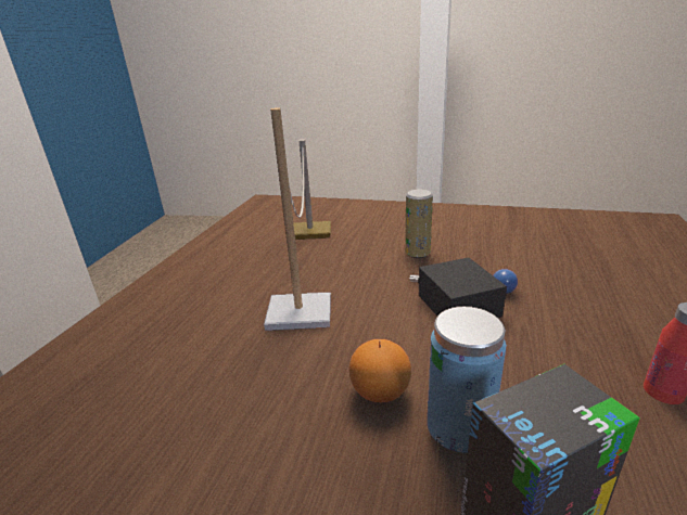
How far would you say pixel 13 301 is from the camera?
1513mm

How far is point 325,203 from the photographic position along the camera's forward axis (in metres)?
1.229

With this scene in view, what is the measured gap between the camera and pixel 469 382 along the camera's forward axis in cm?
42.6

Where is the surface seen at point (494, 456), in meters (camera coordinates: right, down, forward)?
(0.105, 0.140, 0.303)

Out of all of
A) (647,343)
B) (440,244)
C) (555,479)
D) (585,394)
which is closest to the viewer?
(555,479)

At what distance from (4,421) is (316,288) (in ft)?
1.587

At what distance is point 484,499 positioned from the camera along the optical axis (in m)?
0.328

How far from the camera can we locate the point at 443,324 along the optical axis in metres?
0.442

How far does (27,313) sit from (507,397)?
1.780m

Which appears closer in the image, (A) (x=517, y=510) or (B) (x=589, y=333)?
(A) (x=517, y=510)

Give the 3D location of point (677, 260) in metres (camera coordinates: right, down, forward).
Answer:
(0.643, 0.007, 0.833)

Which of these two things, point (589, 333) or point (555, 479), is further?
point (589, 333)

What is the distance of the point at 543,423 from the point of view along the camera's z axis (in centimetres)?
29.1

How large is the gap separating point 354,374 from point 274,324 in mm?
209

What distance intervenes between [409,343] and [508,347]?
143mm

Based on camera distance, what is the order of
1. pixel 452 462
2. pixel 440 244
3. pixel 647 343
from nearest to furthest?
pixel 452 462 → pixel 647 343 → pixel 440 244

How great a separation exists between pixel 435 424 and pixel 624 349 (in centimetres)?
33.2

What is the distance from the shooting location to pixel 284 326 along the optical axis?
27.37 inches

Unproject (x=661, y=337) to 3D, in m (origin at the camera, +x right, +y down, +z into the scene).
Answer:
(0.376, 0.095, 0.512)

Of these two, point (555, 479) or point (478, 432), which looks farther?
point (478, 432)

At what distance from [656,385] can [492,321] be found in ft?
0.850

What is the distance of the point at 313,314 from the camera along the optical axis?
706mm

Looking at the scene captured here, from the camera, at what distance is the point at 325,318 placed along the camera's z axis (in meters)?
0.696
